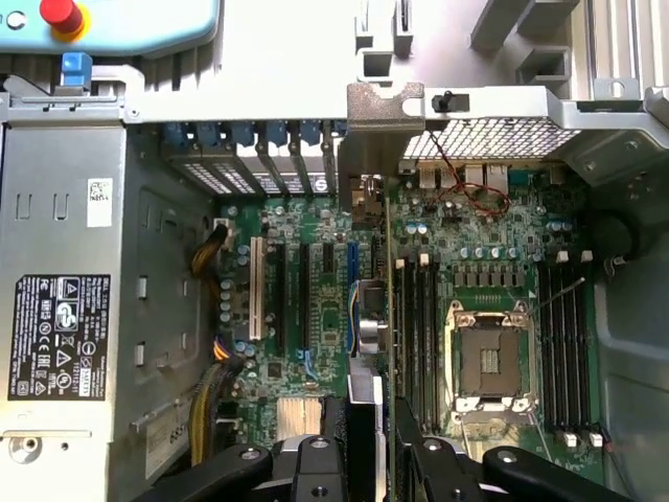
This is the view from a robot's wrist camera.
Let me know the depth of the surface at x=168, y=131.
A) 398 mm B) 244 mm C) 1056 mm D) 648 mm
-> B)
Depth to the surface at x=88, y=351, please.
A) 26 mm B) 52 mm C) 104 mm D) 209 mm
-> D)
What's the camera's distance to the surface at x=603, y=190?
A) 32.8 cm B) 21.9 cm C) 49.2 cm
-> A)
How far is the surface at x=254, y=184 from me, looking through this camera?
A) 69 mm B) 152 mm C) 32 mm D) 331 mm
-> D)
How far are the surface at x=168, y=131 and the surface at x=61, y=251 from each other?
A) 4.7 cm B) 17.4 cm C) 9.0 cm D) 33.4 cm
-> C)
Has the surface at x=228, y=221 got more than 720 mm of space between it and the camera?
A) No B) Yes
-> A)
